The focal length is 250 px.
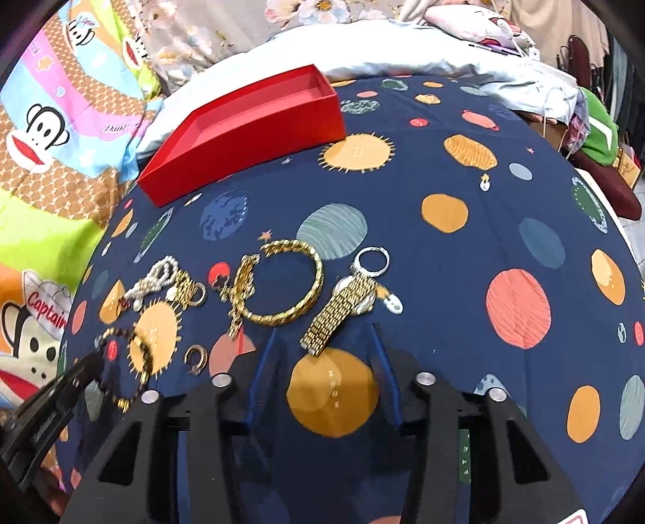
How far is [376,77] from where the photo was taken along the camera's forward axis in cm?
33.8

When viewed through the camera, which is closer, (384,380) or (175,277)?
(384,380)

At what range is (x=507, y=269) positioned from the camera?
0.12m

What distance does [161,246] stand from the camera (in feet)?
0.69

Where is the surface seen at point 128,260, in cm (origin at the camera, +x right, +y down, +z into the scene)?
(-22.1, -1.2, 21.9)

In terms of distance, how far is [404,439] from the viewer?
9.3 cm

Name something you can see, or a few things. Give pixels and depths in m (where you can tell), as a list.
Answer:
- white tag (393, 302): 0.131 m
- gold bangle (284, 287)
- gold watch (342, 308): 0.125 m
- silver ring (373, 260)

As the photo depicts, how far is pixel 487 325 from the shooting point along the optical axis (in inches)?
4.31

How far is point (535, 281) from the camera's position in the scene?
11.2 cm

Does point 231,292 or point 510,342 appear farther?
point 231,292

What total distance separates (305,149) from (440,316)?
0.20 meters

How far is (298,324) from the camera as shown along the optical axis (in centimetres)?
13.8

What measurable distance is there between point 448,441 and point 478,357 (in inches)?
2.75

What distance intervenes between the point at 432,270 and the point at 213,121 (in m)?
0.45

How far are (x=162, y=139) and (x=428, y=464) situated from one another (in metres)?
0.58

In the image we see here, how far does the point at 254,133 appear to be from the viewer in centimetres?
20.5

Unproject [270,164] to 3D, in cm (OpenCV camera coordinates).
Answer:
(-5.3, -10.6, 22.8)
